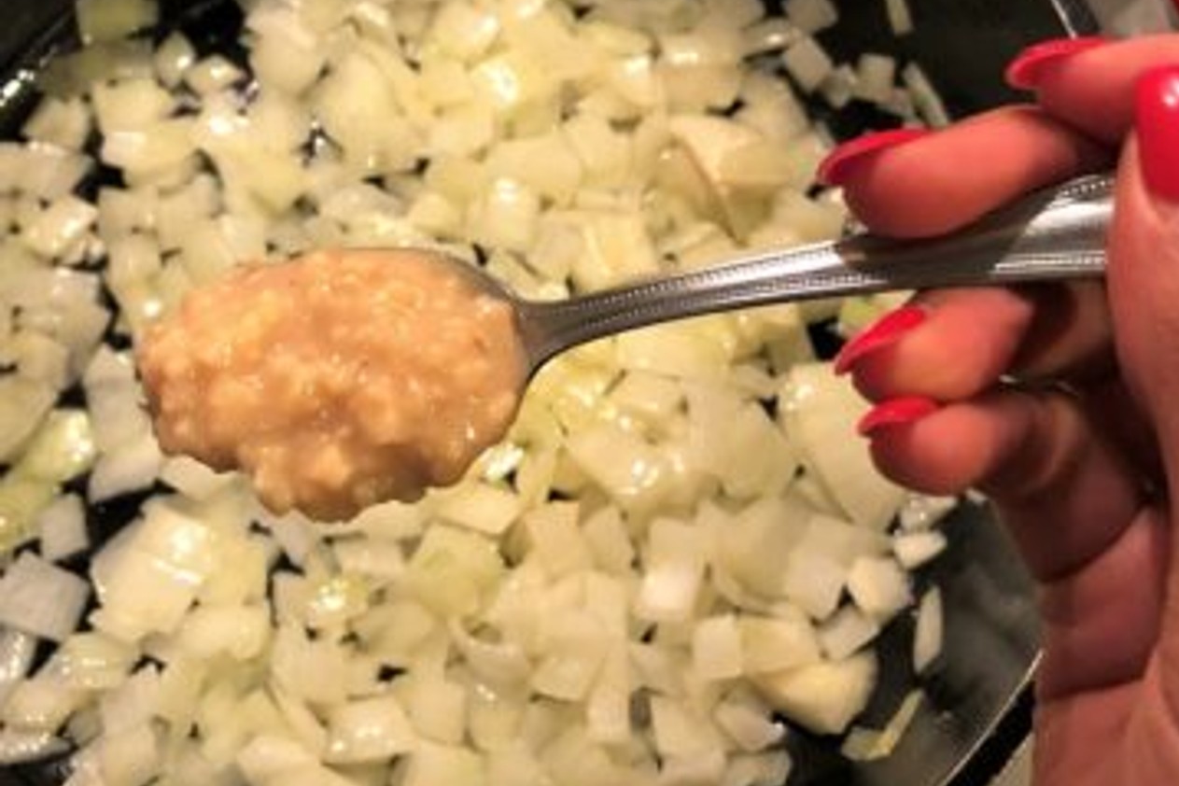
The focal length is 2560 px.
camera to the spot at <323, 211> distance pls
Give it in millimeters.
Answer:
497 millimeters
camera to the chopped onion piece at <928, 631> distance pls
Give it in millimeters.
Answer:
473 millimeters
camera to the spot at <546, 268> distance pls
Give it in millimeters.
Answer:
488 millimeters
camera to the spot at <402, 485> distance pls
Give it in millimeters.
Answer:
394 millimeters
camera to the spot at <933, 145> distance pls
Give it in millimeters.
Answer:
371 millimeters
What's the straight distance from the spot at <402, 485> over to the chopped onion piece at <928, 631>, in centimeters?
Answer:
12.4 centimeters
